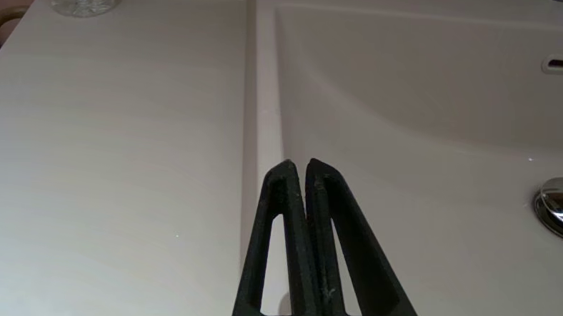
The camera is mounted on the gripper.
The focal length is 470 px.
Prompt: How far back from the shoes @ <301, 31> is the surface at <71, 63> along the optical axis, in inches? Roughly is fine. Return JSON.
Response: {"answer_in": null}

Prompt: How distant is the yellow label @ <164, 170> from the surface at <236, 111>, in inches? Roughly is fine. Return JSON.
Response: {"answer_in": null}

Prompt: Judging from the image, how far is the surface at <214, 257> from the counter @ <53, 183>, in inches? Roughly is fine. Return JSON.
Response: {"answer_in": 5}

